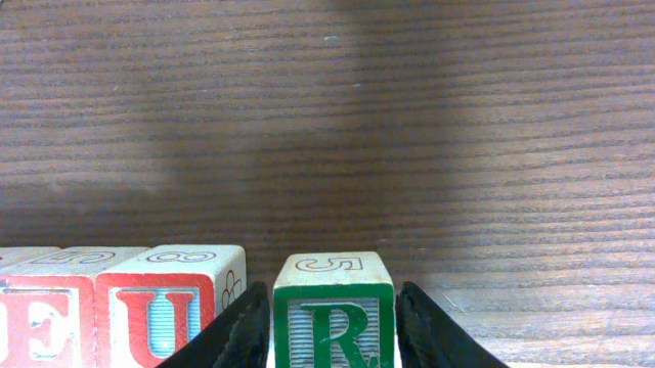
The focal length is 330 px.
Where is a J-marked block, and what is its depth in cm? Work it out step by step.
Location: (333, 289)
Edges: (274, 310), (393, 310)
Size in pixels = 393 − 274 = 119 px
Physical size ≈ 2.8 cm
Depth = focal length × physical size ÷ size in pixels = 330 × 2.8 ÷ 119 = 7.8 cm
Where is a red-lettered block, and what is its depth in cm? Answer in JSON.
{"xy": [46, 282], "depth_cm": 8.1}
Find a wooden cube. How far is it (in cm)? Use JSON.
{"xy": [165, 292], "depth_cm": 8.1}
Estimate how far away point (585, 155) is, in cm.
10.9
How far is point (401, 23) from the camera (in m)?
0.107
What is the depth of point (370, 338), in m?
0.079
